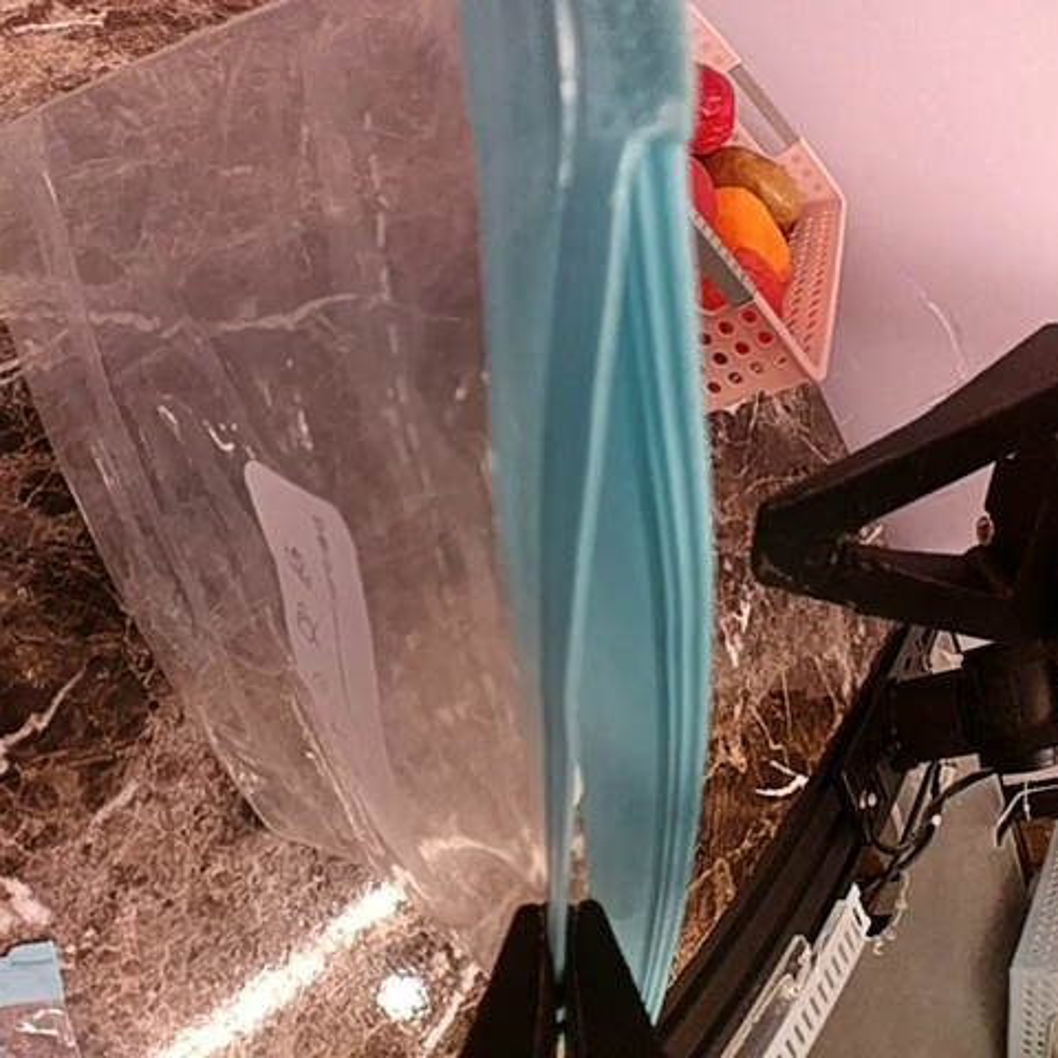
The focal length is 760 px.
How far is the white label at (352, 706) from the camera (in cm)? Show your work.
Physical span ≈ 12.0 cm
Opposite edges: (292, 484), (389, 839)
Span in pixels = sqrt((389 - 292)^2 + (839 - 484)^2) = 368 px
Depth = focal length * physical span / span in pixels = 760 * 12.0 / 368 = 24.8 cm
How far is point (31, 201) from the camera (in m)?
0.206
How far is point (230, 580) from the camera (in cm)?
22.0
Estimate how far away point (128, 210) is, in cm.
22.9
